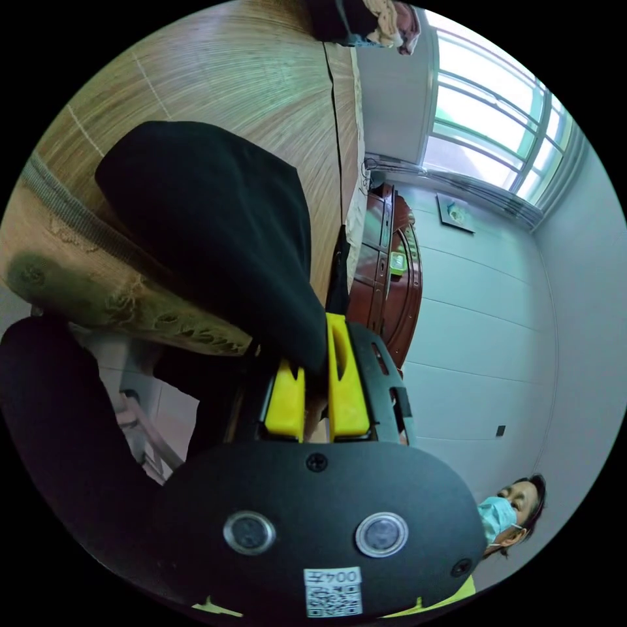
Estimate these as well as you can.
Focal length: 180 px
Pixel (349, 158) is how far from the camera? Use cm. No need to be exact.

78cm.

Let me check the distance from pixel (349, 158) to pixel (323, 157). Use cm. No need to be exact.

51cm.

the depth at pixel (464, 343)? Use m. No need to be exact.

1.35m.

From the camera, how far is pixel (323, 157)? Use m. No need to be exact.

0.46m.

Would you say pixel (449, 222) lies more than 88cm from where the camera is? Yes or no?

Yes.

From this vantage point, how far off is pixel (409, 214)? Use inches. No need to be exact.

71in.

